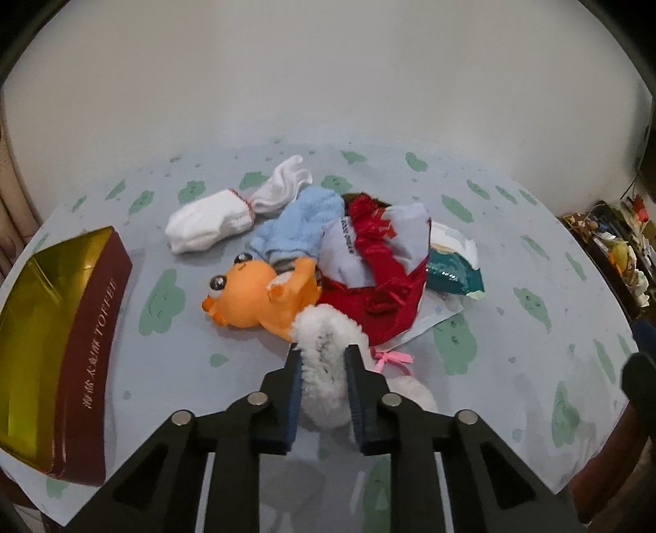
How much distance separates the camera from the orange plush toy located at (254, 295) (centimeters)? about 15.2 centimeters
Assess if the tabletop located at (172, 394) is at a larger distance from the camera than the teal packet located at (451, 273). no
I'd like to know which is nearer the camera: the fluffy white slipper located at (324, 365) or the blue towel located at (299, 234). the fluffy white slipper
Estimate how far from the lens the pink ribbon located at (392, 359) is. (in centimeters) about 16.4 centimeters
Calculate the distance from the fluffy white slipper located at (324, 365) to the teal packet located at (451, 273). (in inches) about 5.0 inches
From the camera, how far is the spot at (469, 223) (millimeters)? about 297 millimeters
